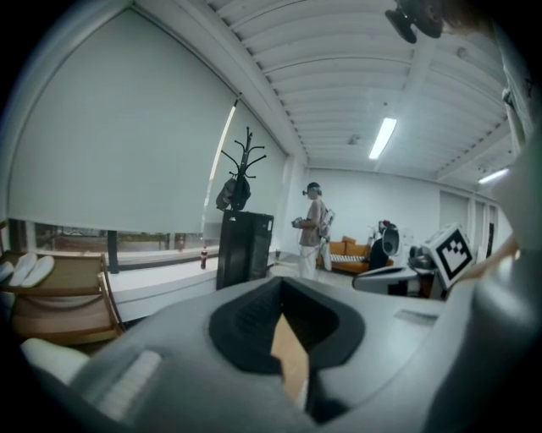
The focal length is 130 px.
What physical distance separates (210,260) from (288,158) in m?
2.534

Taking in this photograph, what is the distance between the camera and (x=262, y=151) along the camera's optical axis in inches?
78.11

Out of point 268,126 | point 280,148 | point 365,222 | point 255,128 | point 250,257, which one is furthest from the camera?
point 365,222

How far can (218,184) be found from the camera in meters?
1.358

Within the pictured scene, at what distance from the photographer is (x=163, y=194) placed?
2.805 feet

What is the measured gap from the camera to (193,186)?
109.3 cm

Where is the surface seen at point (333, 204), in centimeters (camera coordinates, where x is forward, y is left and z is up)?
(317.9, -152.2, 22.8)

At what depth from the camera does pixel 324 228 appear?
5.233 ft

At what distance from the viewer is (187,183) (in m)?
1.033

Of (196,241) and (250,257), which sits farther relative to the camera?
(196,241)

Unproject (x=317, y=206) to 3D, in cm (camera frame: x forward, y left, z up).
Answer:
(164.1, -55.5, 8.1)

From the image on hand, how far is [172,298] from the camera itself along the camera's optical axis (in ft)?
2.565

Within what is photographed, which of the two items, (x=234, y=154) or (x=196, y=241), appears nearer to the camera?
(x=196, y=241)

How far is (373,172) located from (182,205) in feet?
12.888

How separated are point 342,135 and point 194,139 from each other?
2.501m

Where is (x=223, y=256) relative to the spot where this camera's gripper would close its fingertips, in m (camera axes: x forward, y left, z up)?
(0.998, 0.482, -0.354)

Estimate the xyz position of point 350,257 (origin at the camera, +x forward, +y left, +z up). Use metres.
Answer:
(2.491, -1.645, -0.981)

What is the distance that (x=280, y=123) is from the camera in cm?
188.1

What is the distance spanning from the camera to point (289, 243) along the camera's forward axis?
3.088 metres

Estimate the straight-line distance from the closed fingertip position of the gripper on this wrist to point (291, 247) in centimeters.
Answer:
329.9

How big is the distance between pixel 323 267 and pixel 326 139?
2.790 meters

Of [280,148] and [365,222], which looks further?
[365,222]

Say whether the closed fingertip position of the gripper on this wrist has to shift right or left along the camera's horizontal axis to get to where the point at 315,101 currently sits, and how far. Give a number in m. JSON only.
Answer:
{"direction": "right", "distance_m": 0.593}

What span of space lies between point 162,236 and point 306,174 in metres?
3.512

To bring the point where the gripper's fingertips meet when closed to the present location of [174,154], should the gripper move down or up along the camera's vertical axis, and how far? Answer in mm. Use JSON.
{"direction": "up", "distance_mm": 554}

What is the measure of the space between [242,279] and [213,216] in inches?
29.49

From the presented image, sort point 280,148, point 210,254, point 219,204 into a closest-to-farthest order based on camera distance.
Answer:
1. point 219,204
2. point 210,254
3. point 280,148
